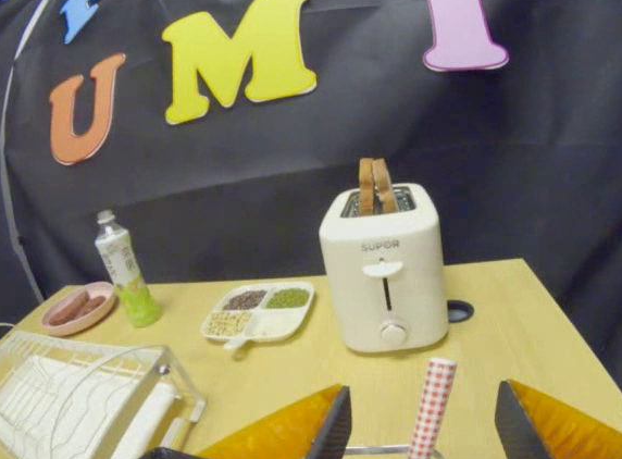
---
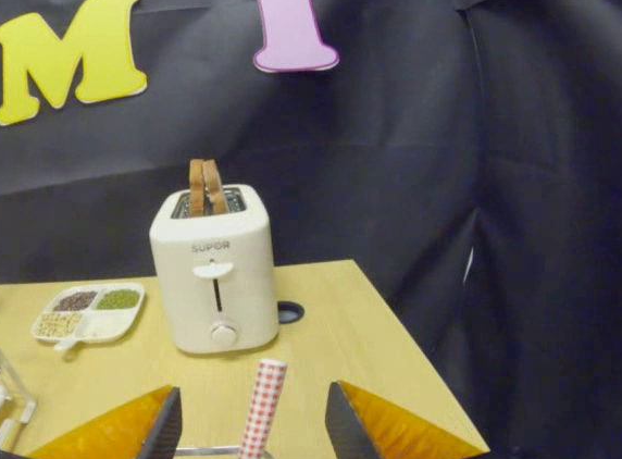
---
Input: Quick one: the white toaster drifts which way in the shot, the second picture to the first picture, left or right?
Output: Right
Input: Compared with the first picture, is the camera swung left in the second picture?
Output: No
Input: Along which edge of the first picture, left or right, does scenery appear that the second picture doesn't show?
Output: Left
